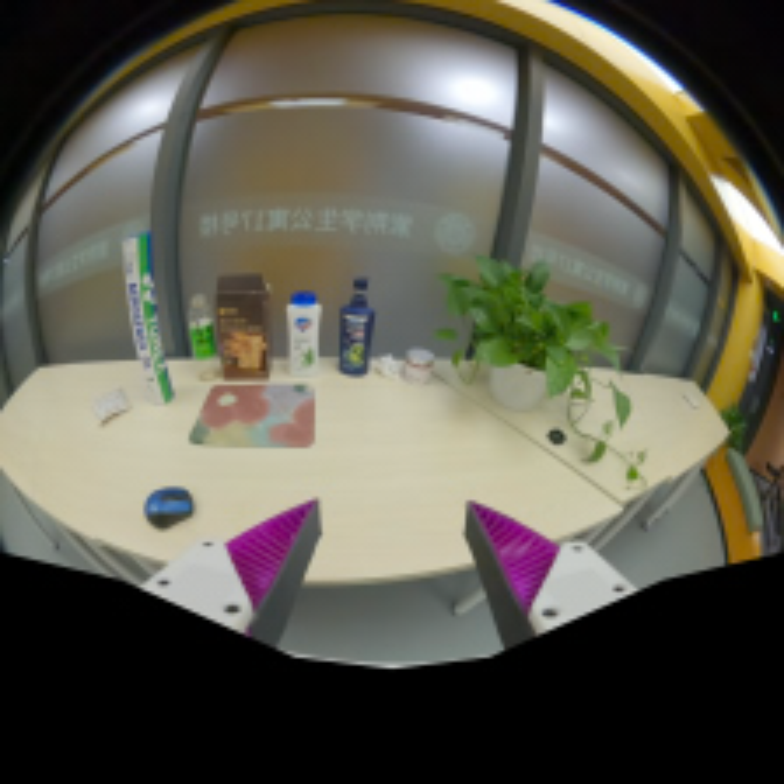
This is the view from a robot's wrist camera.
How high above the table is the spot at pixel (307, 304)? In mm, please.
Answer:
184 millimetres
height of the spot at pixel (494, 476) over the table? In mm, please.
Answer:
0 millimetres
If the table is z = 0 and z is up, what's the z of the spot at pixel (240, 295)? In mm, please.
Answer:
213 millimetres
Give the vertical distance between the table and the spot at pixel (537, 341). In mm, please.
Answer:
203 millimetres
